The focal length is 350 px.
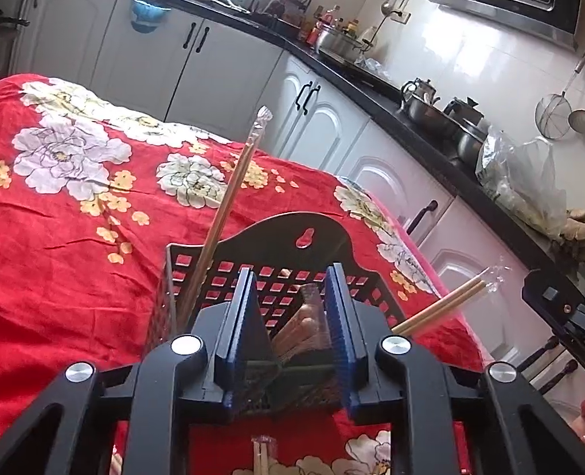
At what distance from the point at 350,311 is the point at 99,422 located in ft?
0.24

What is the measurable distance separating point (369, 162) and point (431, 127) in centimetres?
21.0

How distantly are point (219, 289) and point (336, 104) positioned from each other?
3.289 ft

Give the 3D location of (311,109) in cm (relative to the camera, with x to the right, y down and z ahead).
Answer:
(7.2, -46.6, 123.8)

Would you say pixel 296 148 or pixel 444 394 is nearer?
pixel 444 394

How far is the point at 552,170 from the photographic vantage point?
0.59 meters

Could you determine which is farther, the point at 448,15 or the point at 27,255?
the point at 448,15

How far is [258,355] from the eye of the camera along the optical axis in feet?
0.65

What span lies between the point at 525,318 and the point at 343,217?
382 millimetres

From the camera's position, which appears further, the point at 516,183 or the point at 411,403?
the point at 516,183

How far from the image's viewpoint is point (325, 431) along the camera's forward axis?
28.2 centimetres

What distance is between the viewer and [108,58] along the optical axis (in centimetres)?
126.4

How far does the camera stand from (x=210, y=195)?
46.2 cm

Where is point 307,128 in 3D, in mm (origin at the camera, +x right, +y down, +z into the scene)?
(56, -396, 1245)

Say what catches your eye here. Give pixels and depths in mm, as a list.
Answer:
- red floral desk (1,267): 229 mm
- black perforated holder (304,250): 242 mm

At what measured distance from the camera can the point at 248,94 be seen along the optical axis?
5.273 ft

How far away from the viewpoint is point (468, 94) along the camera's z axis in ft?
4.11

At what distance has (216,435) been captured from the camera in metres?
0.24
